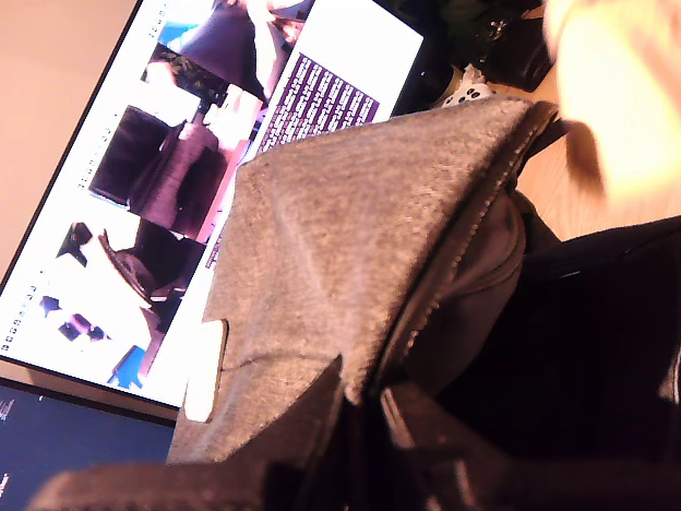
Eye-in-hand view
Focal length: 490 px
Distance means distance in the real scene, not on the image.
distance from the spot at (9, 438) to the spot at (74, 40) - 43 centimeters.
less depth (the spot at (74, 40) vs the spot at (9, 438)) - The spot at (9, 438).
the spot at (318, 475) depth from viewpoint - 8 centimeters.
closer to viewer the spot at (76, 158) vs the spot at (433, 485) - The spot at (433, 485).
